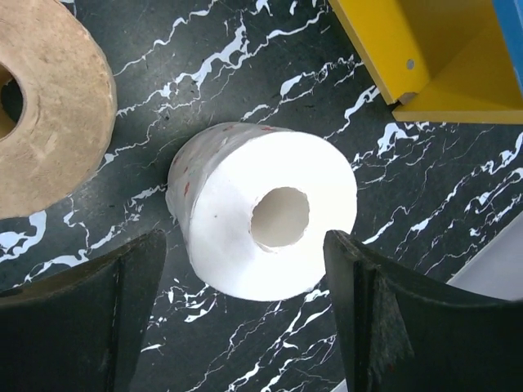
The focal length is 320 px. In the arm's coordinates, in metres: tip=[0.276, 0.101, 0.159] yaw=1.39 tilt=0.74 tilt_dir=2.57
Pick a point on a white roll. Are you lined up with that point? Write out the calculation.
White roll: at (257, 195)
Where the gripper would land, going straight down: (227, 218)
Error right in the picture ≈ 0.017 m
Error up in the picture ≈ 0.012 m
Picture right, in the arm's axes = (cos(yaw), sin(yaw)) = (cos(1.39), sin(1.39)) = (0.180, 0.984)
Picture up, in the arm's axes = (-sin(yaw), cos(yaw)) = (-0.984, 0.180)
Move = error right * picture right + error up * picture up = 0.017 * (0.180, 0.984) + 0.012 * (-0.984, 0.180) = (-0.009, 0.019) m
Goal = tip + move = (0.276, 0.101) + (-0.009, 0.019) = (0.267, 0.120) m
Length of the move = sqrt((-0.009)^2 + 0.019^2) = 0.021 m
Lined up (within 0.02 m)? 0.021 >= 0.02, so no
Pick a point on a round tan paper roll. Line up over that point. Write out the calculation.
Round tan paper roll: at (51, 151)
Where the gripper would land, going straight down: (227, 218)
Error right in the picture ≈ -0.081 m
Error up in the picture ≈ 0.038 m
Picture right, in the arm's axes = (cos(yaw), sin(yaw)) = (cos(1.39), sin(1.39)) = (0.180, 0.984)
Picture up, in the arm's axes = (-sin(yaw), cos(yaw)) = (-0.984, 0.180)
Move = error right * picture right + error up * picture up = -0.081 * (0.180, 0.984) + 0.038 * (-0.984, 0.180) = (-0.052, -0.073) m
Goal = tip + move = (0.276, 0.101) + (-0.052, -0.073) = (0.224, 0.028) m
Length of the move = sqrt((-0.052)^2 + (-0.073)^2) = 0.090 m
Lined up to begin with (within 0.02 m)? 0.090 >= 0.02, so no
